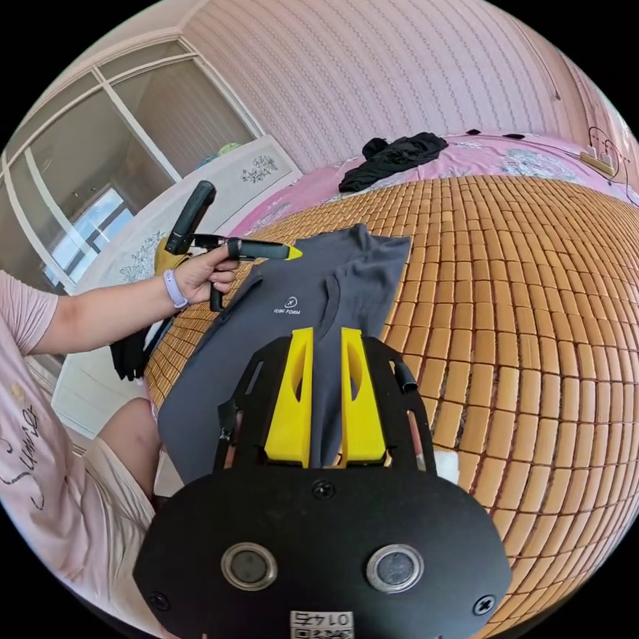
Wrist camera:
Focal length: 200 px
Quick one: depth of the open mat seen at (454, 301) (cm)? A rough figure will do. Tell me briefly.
Depth: 18 centimetres.

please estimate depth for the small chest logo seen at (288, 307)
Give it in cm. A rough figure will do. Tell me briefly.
Roughly 31 centimetres from the viewpoint.

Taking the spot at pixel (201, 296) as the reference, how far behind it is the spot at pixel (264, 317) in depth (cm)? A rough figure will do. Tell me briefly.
5 centimetres.

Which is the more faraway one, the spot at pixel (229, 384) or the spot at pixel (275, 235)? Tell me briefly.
Probably the spot at pixel (275, 235).

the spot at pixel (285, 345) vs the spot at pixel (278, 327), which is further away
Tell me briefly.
The spot at pixel (278, 327) is more distant.

